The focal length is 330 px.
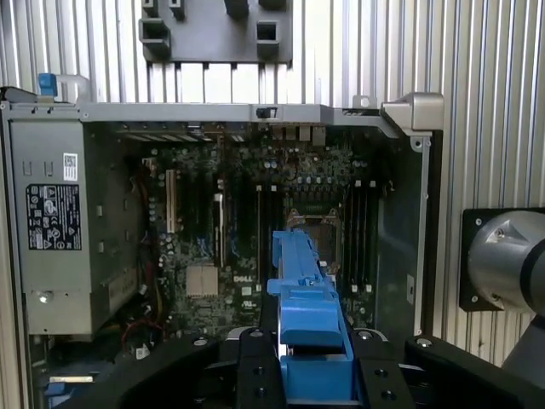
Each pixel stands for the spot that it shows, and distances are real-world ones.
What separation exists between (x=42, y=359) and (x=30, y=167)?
205mm

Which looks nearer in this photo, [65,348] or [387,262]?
[65,348]

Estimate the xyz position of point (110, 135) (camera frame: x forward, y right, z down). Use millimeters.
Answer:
(357, -177, -77)

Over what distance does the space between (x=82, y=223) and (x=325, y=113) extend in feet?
0.84

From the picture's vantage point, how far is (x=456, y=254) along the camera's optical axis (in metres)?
0.51

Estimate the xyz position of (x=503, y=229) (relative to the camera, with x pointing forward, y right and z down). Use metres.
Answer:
(0.470, 0.327, 0.033)

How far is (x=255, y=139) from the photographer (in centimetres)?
45.8

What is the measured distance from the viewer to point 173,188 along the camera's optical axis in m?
0.46

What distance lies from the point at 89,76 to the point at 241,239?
31.2cm

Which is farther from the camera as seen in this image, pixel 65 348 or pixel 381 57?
pixel 381 57

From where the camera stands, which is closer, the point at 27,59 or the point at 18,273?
the point at 18,273

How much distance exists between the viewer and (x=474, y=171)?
1.626ft

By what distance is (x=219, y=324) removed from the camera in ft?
1.60

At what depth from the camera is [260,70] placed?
470 millimetres

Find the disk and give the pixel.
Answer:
(302, 282)

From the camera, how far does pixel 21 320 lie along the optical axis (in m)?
0.33

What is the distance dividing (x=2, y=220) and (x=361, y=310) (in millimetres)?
451

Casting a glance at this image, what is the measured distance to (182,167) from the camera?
46.2cm
